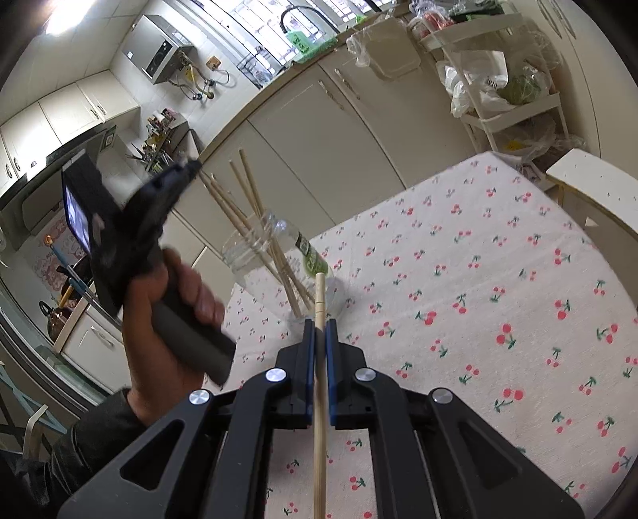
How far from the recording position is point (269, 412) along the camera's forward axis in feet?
0.214

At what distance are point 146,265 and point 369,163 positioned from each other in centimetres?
92.6

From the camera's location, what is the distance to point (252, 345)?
308 millimetres

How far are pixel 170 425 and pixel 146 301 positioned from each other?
0.394 feet

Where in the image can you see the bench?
(608, 185)

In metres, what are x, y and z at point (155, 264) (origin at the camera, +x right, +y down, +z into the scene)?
(-0.126, -0.003, 0.156)

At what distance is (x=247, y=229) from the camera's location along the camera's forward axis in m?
0.230

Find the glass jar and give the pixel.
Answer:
[279,264]

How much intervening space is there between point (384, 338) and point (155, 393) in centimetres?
18.8

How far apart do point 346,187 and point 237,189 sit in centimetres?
52.4

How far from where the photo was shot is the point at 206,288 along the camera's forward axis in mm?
186

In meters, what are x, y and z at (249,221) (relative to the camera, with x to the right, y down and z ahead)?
(-0.071, -0.046, 0.234)

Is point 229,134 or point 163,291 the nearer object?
point 163,291

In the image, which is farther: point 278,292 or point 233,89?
point 233,89

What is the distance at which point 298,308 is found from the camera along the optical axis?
25.7 cm

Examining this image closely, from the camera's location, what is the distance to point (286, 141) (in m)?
0.904

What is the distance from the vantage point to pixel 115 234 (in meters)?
0.120

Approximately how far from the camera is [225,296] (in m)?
1.402

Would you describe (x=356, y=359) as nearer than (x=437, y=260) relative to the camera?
Yes
